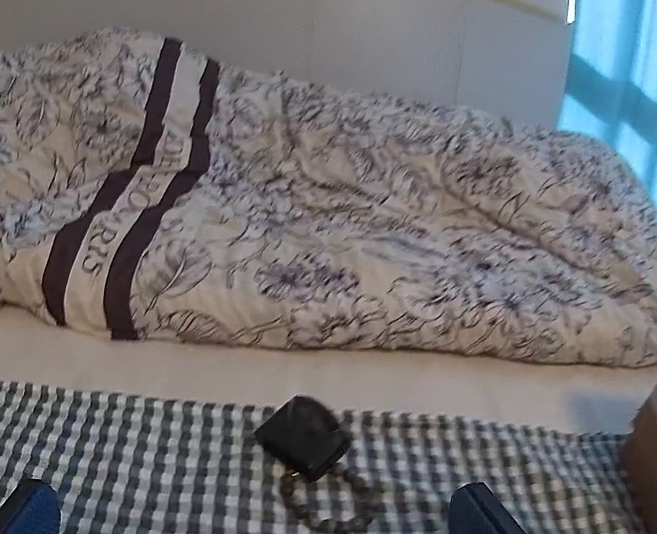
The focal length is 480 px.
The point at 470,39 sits 1154 mm from the camera.
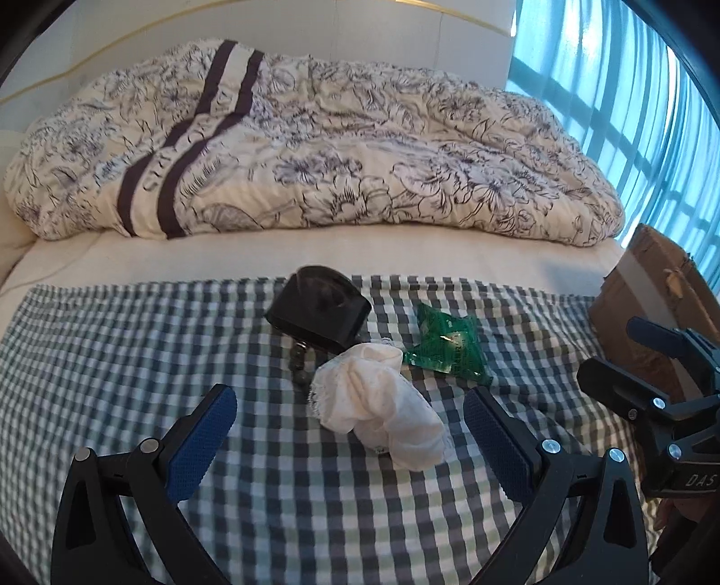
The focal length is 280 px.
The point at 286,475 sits 151 mm from the camera.
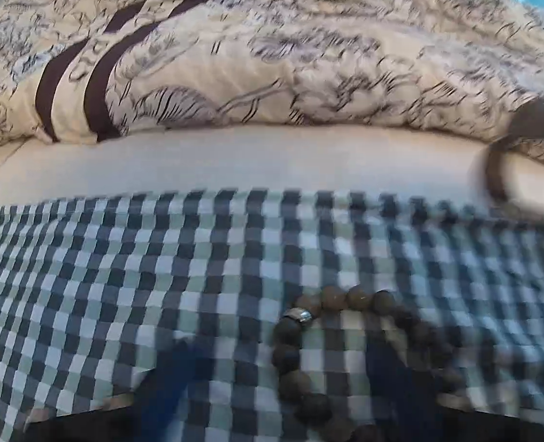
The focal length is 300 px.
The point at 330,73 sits 221 mm from the camera.
